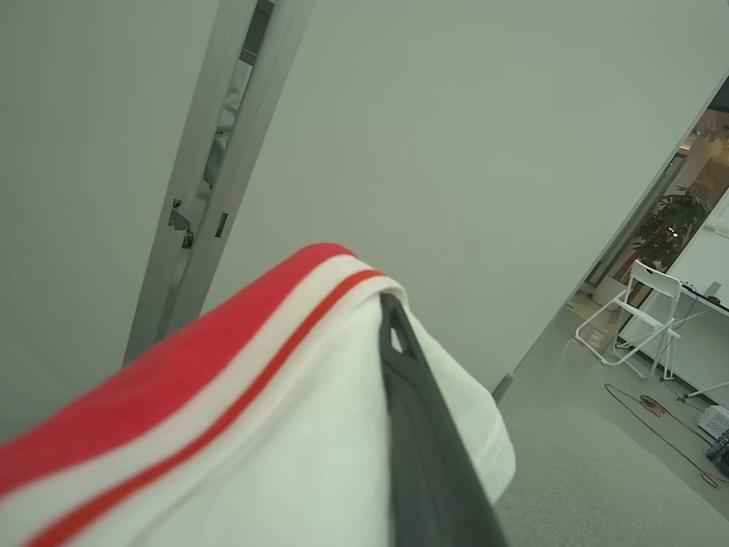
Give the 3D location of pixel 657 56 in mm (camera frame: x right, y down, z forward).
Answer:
(595, -441, 733)

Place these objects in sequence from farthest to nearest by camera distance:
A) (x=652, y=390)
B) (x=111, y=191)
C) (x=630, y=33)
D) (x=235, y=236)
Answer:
(x=652, y=390) > (x=630, y=33) > (x=235, y=236) > (x=111, y=191)

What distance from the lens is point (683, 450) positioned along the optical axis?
2.042m

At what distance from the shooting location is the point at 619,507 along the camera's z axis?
52.5 centimetres

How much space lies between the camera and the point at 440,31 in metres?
0.492

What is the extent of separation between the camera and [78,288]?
43.7cm

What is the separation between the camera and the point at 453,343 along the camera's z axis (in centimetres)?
90.2

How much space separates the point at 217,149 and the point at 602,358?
3.181 metres

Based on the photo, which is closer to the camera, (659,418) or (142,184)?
(142,184)

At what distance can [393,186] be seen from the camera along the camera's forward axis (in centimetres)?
58.4

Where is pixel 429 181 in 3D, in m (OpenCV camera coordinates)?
(0.107, -0.152, 0.614)

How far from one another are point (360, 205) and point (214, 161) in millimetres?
219

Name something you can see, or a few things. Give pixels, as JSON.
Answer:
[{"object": "folding chair", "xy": [640, 318]}]

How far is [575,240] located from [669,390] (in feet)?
9.241

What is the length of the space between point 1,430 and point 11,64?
0.470 meters

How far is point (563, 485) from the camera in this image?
0.513 meters

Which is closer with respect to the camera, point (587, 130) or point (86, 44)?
point (86, 44)

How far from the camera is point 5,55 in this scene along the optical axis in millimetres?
306
